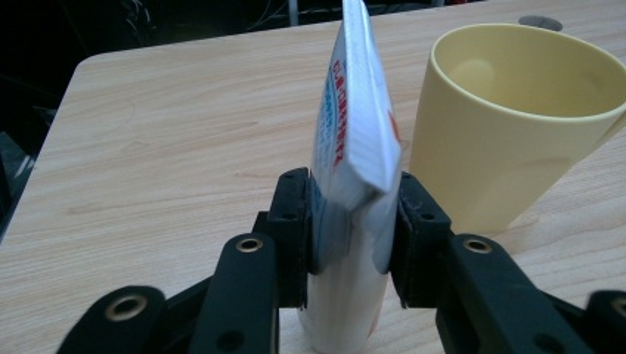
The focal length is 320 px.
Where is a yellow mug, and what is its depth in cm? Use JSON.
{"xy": [508, 126], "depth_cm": 13.0}
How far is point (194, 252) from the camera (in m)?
0.20
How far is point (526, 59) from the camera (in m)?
0.18
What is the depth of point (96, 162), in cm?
25.3
